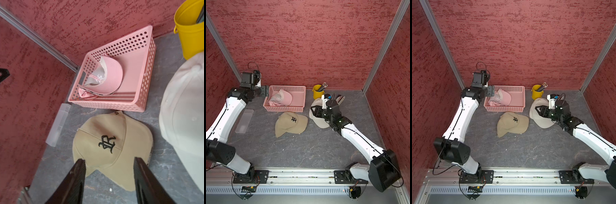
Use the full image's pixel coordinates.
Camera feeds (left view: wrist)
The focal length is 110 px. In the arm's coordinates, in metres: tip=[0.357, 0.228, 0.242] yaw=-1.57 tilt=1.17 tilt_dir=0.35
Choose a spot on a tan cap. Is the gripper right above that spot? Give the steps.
Tan cap: at (113, 141)
Where the gripper would land: (175, 176)
Offset right in the picture ≈ -0.121 m
Offset up in the picture ≈ 0.074 m
Picture right, in the arm's axes = (cos(yaw), sin(yaw)) = (cos(-1.57), sin(-1.57)) = (0.001, -1.000)
Picture up, in the arm's axes = (-sin(yaw), cos(yaw)) = (1.000, 0.001)
Move = offset right · picture right + offset up · picture up = -0.121 · (0.001, -1.000) + 0.074 · (1.000, 0.001) = (0.074, 0.121) m
Goal = tip + move = (0.357, 0.228) + (0.074, 0.121) = (0.431, 0.349) m
Distance to move = √(0.074² + 0.121²) = 0.142 m
Lined up (within 0.02 m)? 0.142 ≥ 0.02, so no
